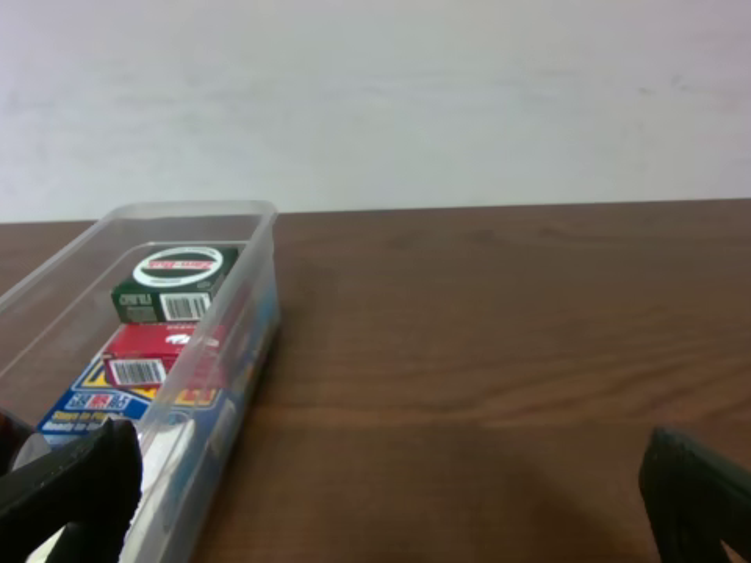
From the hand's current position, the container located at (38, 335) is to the left.
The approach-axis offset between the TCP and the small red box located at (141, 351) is 0.183 m.
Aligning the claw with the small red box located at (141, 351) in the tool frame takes 0.149 m left and 0.093 m down.
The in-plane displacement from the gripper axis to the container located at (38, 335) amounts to 0.211 m left and 0.084 m down.
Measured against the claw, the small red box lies left.
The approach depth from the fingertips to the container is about 0.186 m.
